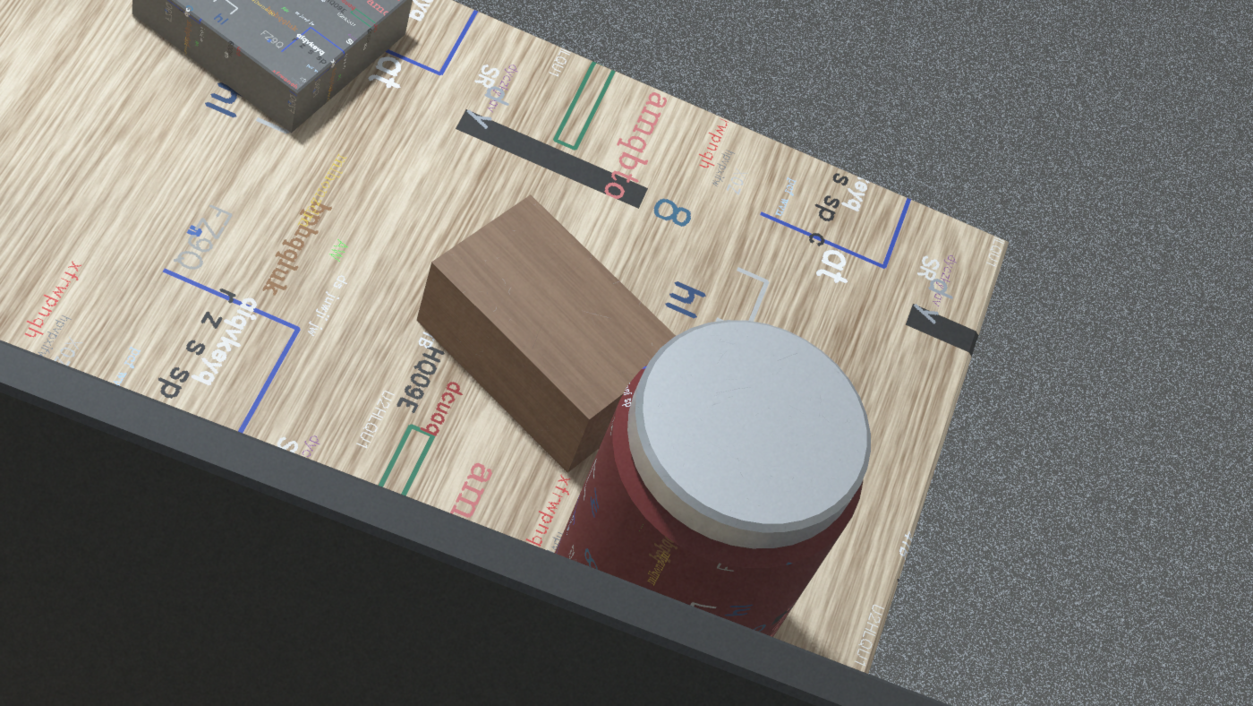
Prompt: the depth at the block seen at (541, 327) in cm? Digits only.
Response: 81.4

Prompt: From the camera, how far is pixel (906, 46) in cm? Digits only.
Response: 217.7

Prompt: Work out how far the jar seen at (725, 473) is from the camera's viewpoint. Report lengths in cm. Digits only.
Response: 67.5

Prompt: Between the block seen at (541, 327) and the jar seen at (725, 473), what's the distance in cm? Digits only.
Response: 15.9

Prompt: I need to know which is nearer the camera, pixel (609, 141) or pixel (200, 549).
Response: pixel (200, 549)

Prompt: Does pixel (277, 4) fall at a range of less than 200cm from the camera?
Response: Yes.

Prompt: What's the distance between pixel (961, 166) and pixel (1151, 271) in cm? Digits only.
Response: 20.6

